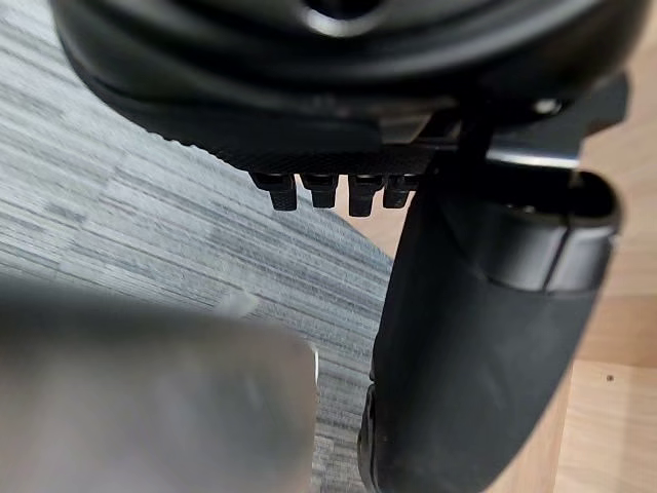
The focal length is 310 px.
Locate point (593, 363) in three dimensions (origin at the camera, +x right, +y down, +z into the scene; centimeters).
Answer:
(46.3, 18.7, 55.8)

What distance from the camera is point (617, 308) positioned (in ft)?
1.19

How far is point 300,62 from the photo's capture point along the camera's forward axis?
0.135 ft

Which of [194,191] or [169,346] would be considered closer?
[169,346]

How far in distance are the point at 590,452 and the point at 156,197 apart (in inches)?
32.17

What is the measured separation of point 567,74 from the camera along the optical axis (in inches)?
1.60

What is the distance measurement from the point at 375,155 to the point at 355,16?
3.6 centimetres

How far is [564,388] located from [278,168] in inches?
28.57

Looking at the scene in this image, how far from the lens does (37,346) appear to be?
0.11 m

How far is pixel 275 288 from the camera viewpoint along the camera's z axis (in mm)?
504

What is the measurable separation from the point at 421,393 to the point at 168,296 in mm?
470

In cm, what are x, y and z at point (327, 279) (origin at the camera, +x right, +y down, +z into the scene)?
(-2.5, 3.3, 54.1)

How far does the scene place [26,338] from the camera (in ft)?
0.36

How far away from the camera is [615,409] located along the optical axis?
508 mm

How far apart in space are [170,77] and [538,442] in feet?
2.44

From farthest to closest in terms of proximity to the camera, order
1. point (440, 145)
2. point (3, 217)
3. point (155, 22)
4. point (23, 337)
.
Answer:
point (3, 217)
point (23, 337)
point (440, 145)
point (155, 22)

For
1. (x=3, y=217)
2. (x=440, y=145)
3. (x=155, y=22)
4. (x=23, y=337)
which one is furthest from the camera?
(x=3, y=217)

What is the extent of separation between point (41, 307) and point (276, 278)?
38.8cm

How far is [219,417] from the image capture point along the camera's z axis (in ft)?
0.42

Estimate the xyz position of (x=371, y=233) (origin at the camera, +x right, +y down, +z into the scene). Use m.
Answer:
(0.048, -0.046, 0.502)

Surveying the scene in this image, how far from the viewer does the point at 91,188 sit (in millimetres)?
420

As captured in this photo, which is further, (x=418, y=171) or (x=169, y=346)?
(x=169, y=346)
